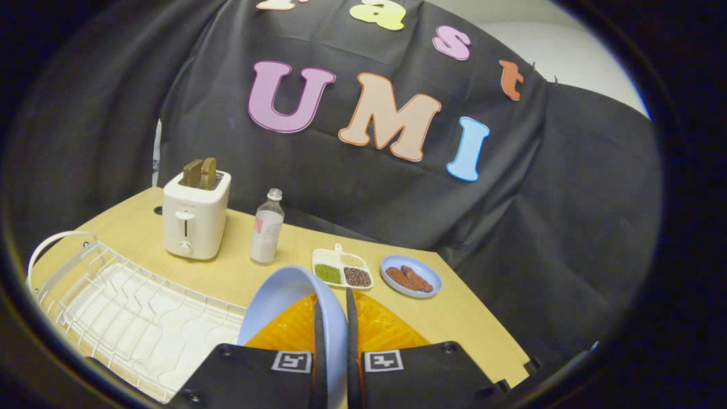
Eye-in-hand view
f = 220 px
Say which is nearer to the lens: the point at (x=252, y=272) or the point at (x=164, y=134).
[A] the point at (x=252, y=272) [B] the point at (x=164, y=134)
A
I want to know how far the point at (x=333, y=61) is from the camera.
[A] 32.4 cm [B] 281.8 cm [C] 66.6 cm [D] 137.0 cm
C
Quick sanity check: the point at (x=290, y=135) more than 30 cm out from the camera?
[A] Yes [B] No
A
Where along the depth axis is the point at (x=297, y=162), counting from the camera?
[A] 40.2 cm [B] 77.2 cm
B
